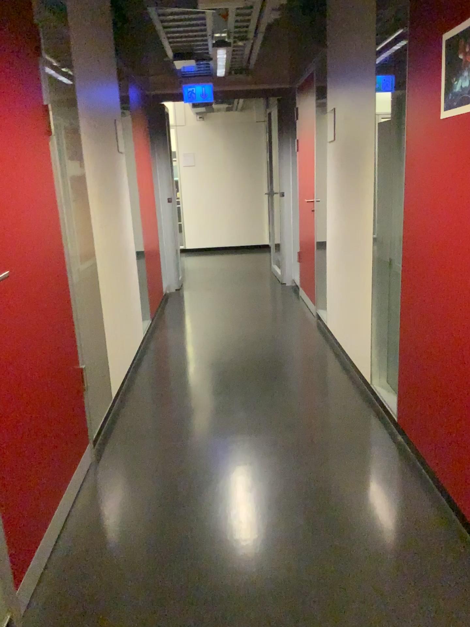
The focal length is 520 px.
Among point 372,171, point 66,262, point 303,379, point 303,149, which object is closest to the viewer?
point 66,262

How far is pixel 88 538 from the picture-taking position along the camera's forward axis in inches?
77.1

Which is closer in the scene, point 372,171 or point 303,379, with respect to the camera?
point 372,171

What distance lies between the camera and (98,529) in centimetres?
201

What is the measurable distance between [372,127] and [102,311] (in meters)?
1.77

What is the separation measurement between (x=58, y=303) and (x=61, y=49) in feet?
4.02

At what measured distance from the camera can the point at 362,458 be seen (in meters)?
2.41

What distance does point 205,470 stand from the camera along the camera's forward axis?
2.38m

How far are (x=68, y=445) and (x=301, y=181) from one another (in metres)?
3.57

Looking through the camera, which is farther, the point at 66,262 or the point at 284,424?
the point at 284,424

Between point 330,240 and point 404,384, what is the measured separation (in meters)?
1.46

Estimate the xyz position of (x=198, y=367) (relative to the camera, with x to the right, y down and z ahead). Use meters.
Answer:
(-0.25, 0.43, 3.67)

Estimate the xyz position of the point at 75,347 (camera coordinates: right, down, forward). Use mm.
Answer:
(-732, 191, 2416)

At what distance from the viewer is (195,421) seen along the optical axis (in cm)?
286

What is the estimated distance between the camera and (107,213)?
10.6 ft

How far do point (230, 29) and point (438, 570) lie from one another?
12.6 feet

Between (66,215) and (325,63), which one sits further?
(325,63)

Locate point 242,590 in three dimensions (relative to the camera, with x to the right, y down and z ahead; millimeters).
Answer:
(27, 915, 1683)

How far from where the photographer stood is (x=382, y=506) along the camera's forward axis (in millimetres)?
2061

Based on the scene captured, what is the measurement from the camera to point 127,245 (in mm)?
3824

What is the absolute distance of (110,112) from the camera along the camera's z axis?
11.2ft

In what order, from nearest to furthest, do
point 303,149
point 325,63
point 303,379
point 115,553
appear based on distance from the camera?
point 115,553 < point 303,379 < point 325,63 < point 303,149

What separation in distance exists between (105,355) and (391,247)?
64.6 inches
